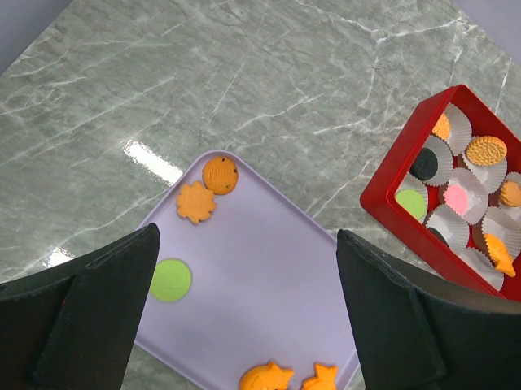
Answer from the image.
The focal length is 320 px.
> If the image centre were the origin and the x-axis pointed right, would the green cookie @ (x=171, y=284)'s x value be positive or negative?
Negative
> With x growing to the right, is centre_x minus the green cookie's x greater than zero?
Yes
